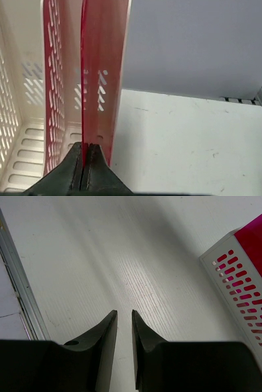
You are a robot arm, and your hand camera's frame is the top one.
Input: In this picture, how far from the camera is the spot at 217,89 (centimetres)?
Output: It's roughly 62.7 centimetres from the lens.
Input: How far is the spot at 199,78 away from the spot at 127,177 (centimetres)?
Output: Roughly 30.3 centimetres.
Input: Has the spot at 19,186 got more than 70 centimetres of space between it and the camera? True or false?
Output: false
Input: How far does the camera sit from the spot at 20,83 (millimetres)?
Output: Somewhere near 393 millimetres.
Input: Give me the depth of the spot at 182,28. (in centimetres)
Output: Estimated at 52.8 centimetres.
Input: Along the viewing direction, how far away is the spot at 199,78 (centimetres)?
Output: Its depth is about 60.8 centimetres.
